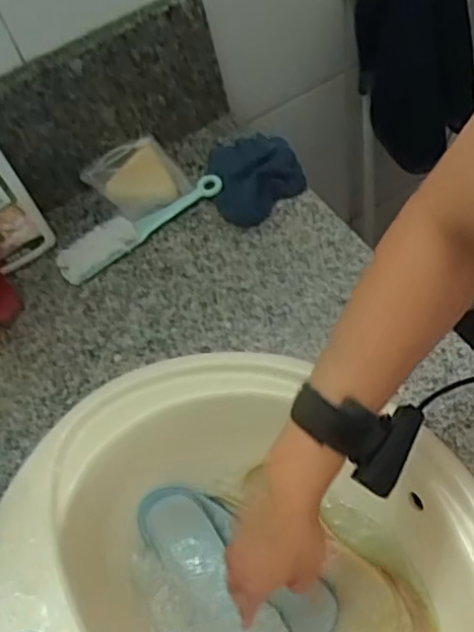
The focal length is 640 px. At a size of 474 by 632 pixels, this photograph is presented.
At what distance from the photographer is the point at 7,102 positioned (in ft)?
2.315

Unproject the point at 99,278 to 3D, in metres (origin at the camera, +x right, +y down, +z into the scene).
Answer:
(-0.143, -0.033, 0.738)

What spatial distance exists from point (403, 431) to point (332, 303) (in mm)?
243

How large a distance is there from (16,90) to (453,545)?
0.606 m

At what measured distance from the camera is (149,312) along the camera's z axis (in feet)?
2.326

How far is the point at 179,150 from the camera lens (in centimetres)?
83.3

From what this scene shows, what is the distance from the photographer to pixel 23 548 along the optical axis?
0.570 meters

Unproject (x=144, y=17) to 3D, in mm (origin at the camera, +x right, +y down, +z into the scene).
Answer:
(-85, -291, 720)

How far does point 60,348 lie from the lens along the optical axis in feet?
2.305

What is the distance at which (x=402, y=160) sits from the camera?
0.896 meters

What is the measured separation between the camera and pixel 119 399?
2.119ft

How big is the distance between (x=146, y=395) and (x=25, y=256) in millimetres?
230

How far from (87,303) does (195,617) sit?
13.67 inches

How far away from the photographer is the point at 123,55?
72.8 cm

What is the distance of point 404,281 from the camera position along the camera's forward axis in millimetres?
397

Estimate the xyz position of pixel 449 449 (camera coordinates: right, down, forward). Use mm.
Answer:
(197, 126, 561)

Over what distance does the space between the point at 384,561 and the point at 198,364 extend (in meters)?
0.272

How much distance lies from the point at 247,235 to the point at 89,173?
0.627 feet
